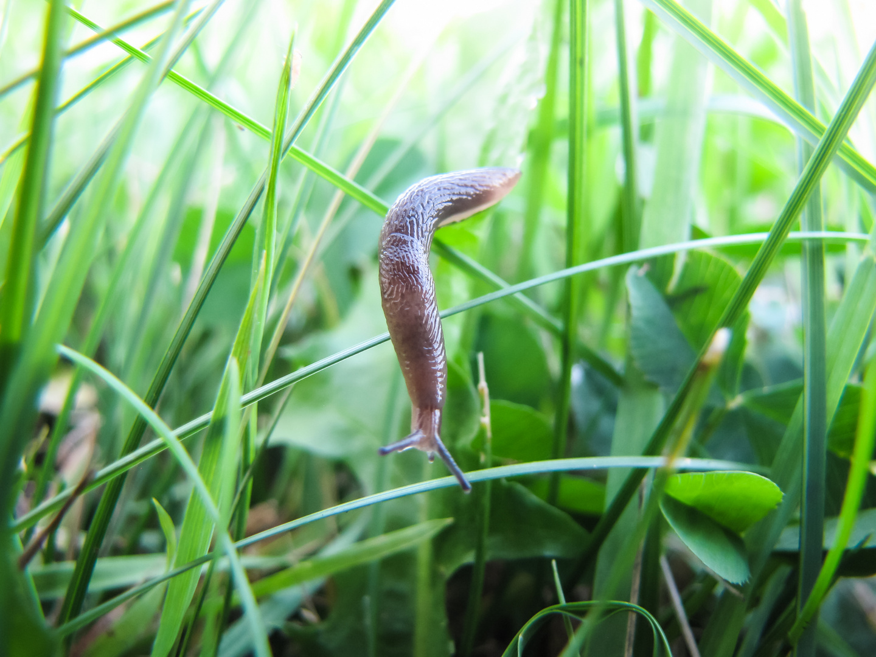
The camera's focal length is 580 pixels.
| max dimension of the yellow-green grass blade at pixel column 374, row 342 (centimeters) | 8.6 |
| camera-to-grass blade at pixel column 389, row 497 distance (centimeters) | 5.4 |
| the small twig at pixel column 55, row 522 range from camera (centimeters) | 5.2 |
